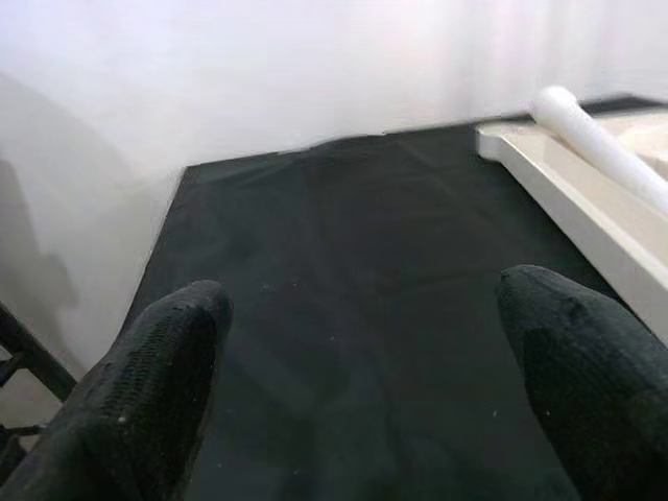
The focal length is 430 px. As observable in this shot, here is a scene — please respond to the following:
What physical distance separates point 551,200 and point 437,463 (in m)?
0.262

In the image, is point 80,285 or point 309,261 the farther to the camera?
point 80,285

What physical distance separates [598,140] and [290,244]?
33.2 centimetres

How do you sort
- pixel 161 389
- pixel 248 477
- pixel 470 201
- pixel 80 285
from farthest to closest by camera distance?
pixel 80 285 > pixel 470 201 > pixel 248 477 > pixel 161 389

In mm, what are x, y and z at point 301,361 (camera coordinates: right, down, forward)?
(-24, 73, 273)

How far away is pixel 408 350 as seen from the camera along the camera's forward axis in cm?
27.2

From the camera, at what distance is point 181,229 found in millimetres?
441

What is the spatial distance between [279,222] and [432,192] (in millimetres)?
164

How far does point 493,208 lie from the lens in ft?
1.341

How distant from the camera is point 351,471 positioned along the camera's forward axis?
0.213m

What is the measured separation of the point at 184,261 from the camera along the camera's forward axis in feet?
1.276

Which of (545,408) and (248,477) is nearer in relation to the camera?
(545,408)

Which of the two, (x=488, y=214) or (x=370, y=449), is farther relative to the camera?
(x=488, y=214)

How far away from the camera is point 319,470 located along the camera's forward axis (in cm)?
21.5

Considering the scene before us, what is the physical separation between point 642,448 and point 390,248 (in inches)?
12.32

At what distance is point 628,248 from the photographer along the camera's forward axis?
0.285m

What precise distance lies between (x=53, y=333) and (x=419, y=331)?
0.857 metres

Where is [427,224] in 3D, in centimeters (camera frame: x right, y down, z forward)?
(8.3, -2.3, 39.7)

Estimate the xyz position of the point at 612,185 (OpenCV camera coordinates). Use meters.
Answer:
(0.246, -0.057, 0.376)

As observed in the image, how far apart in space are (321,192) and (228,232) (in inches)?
4.50

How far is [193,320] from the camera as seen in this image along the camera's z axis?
0.259ft

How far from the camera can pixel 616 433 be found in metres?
0.061

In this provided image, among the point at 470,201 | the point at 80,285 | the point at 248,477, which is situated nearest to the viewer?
the point at 248,477
